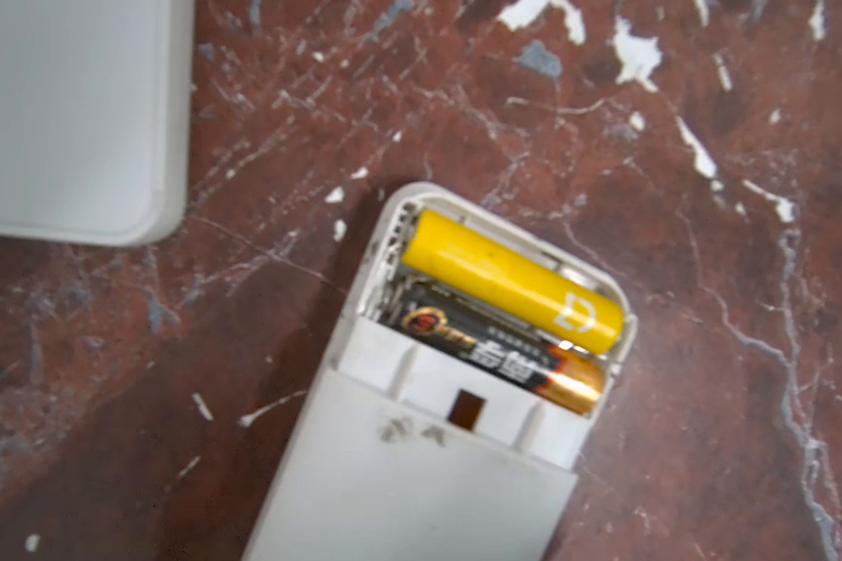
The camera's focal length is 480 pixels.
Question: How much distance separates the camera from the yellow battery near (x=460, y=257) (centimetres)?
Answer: 8.4 centimetres.

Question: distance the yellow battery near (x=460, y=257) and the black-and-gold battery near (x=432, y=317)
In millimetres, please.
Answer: That's roughly 11 millimetres.

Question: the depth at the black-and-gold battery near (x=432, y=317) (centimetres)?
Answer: About 8.5 centimetres.

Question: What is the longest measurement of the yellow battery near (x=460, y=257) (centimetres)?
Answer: close to 4.2 centimetres

